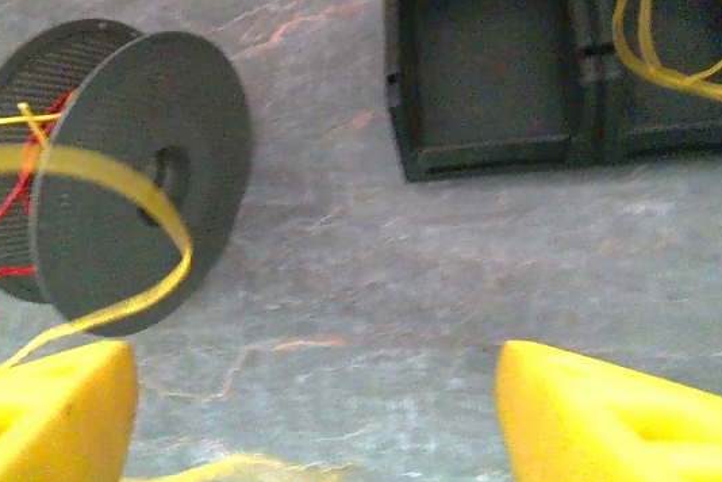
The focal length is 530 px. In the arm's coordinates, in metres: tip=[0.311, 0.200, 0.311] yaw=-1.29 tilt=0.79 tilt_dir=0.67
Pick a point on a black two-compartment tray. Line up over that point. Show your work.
Black two-compartment tray: pixel (506, 77)
Spot straight below the gripper: (470, 326)
Error right in the picture ≈ 0.039 m
Error up in the picture ≈ 0.174 m
Picture right, in the arm's axes = (cos(yaw), sin(yaw)) = (cos(-1.29), sin(-1.29)) = (0.277, -0.961)
Picture up, in the arm's axes = (-sin(yaw), cos(yaw)) = (0.961, 0.277)
Move = error right × picture right + error up × picture up = 0.039 × (0.277, -0.961) + 0.174 × (0.961, 0.277) = (0.178, 0.011) m
New position = tip + move = (0.311, 0.200) + (0.178, 0.011) = (0.489, 0.211) m
Distance to move = √(0.178² + 0.011²) = 0.178 m
Lined up already (within 0.02 m)? 0.178 ≥ 0.02, so no
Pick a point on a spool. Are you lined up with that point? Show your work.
Spool: pixel (157, 103)
Spot straight below the gripper: (470, 326)
Error right in the picture ≈ -0.159 m
Error up in the picture ≈ 0.130 m
Picture right, in the arm's axes = (cos(yaw), sin(yaw)) = (cos(-1.29), sin(-1.29)) = (0.277, -0.961)
Picture up, in the arm's axes = (-sin(yaw), cos(yaw)) = (0.961, 0.277)
Move = error right × picture right + error up × picture up = -0.159 × (0.277, -0.961) + 0.130 × (0.961, 0.277) = (0.081, 0.189) m
New position = tip + move = (0.311, 0.200) + (0.081, 0.189) = (0.392, 0.389) m
Distance to move = √(0.081² + 0.189²) = 0.206 m
Lined up (within 0.02 m)? 0.206 ≥ 0.02, so no
